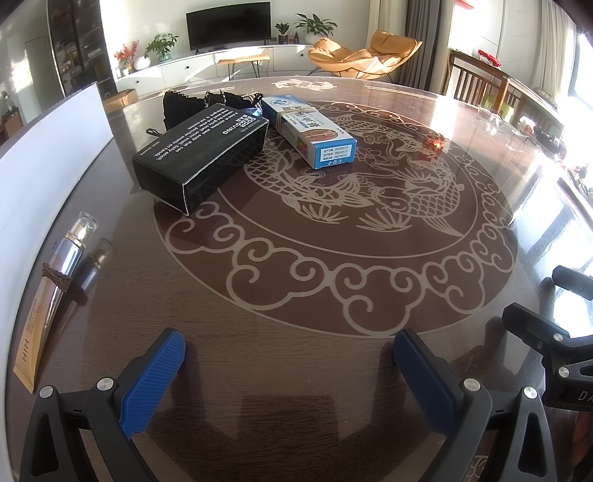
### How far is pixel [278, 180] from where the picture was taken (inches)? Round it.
7 in.

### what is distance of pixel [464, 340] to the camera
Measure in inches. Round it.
Roughly 4 in from the viewpoint.

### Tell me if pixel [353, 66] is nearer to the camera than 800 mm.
No.

